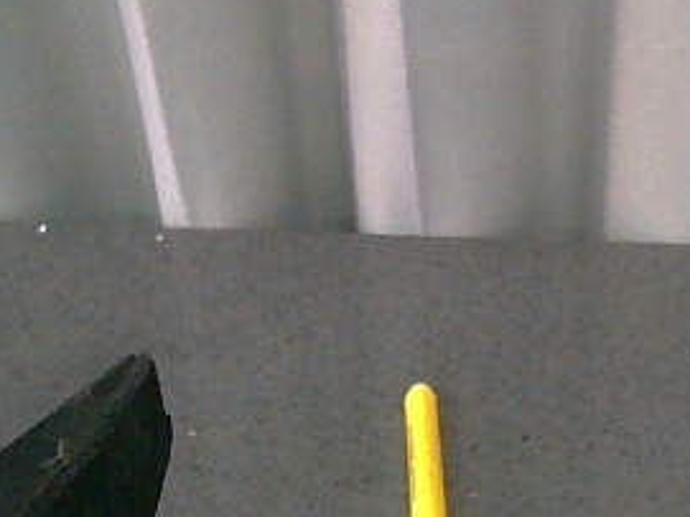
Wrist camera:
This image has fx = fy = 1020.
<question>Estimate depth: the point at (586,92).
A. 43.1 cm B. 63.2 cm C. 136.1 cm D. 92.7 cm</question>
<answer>B</answer>
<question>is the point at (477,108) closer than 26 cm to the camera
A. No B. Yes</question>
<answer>A</answer>
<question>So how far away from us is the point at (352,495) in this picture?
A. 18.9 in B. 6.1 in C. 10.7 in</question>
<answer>A</answer>
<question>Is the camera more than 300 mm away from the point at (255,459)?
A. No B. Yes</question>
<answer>B</answer>
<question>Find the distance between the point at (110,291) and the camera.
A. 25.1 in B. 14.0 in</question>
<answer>A</answer>
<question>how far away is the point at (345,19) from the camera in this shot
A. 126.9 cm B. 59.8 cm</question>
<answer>B</answer>
